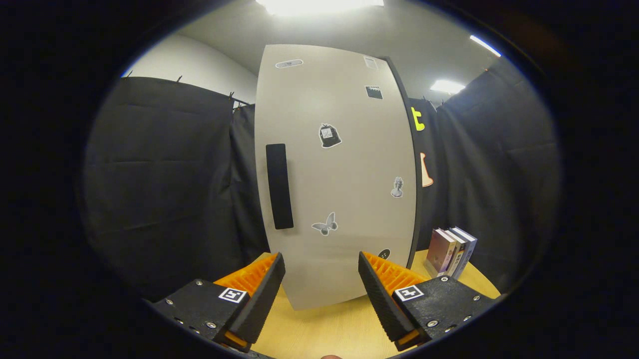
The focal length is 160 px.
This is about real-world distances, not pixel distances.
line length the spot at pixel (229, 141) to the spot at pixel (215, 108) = 34.7 cm
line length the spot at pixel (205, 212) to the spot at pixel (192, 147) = 47.5 cm
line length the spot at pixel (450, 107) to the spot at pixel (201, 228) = 205.4 cm
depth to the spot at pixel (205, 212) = 79.8 cm
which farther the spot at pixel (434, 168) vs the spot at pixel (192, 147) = the spot at pixel (434, 168)
